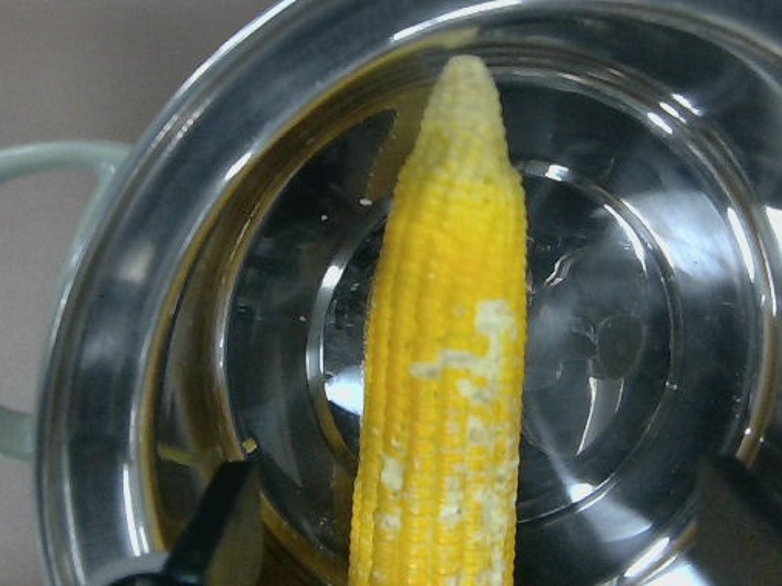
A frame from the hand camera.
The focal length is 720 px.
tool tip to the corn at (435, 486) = 4 cm
